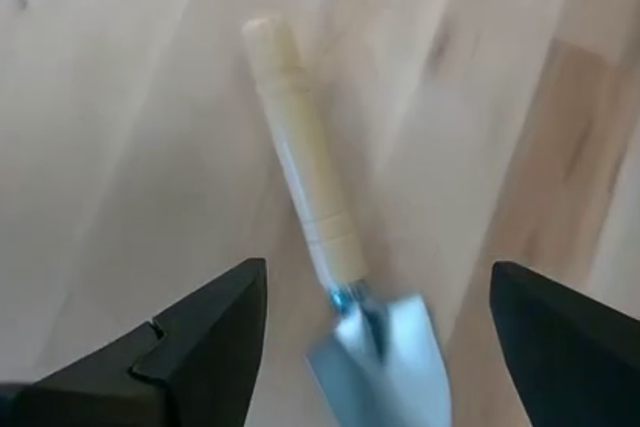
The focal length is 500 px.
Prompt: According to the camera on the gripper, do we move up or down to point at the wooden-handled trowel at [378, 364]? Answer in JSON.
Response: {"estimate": "down"}

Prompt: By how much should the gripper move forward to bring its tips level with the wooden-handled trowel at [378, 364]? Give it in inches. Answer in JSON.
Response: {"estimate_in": 2.0}

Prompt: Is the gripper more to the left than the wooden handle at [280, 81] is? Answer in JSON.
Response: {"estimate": false}

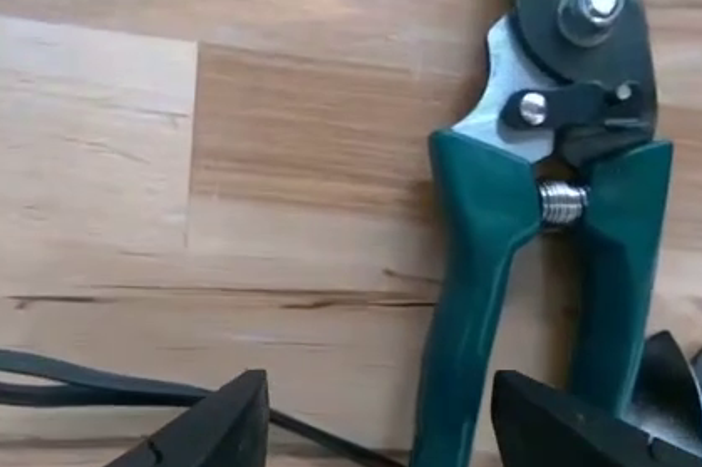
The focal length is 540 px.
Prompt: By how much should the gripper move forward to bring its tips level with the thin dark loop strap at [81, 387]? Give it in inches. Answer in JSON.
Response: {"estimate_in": 0.4}

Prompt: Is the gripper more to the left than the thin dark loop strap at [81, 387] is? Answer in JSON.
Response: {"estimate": false}

